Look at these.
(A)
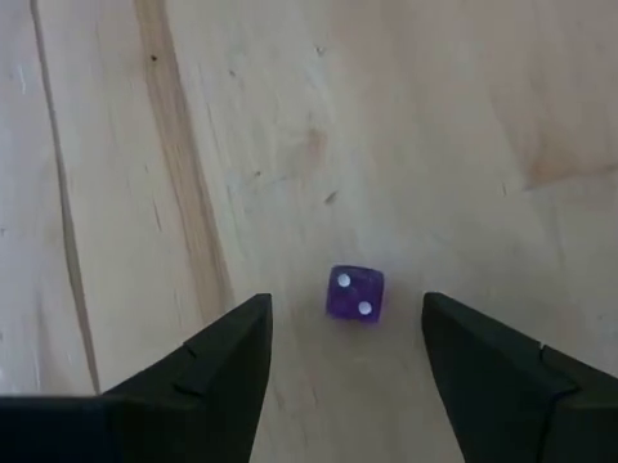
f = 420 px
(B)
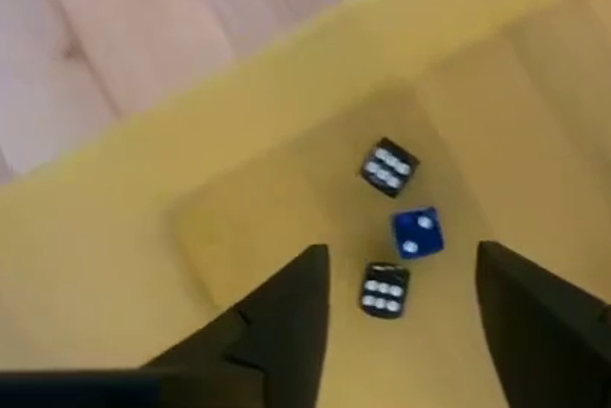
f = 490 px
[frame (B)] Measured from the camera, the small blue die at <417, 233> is 14.8 centimeters away.
